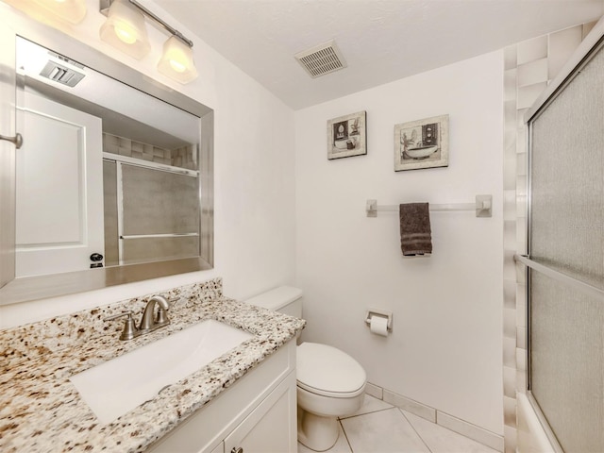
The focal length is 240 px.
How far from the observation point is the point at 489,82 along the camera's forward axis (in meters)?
1.29

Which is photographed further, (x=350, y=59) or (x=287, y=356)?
(x=350, y=59)

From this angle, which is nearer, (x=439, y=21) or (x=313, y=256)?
(x=439, y=21)

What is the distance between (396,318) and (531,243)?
831mm

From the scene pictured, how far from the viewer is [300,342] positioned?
6.42 feet

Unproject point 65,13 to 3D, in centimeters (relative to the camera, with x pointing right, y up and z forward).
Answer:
(-75, 68, 75)

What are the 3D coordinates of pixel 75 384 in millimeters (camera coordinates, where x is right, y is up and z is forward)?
(-629, -440, 657)

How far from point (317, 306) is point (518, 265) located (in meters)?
1.27

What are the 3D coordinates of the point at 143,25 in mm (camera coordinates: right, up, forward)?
(-607, 774, 907)

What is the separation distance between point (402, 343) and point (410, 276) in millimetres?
448

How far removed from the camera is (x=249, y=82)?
150cm

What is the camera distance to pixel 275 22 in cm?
110

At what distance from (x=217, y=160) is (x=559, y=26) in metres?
1.80

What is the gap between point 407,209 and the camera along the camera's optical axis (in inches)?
56.2

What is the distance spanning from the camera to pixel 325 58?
1334 millimetres

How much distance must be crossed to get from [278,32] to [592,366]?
1833 mm

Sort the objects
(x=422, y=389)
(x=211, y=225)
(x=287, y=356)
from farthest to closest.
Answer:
(x=422, y=389) → (x=211, y=225) → (x=287, y=356)

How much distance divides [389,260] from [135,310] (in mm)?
1405

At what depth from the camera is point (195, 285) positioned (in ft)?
3.81

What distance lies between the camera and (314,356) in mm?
1397

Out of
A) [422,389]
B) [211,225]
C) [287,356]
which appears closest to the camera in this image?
[287,356]

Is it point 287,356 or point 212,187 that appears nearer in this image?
point 287,356

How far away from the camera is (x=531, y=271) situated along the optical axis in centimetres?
120
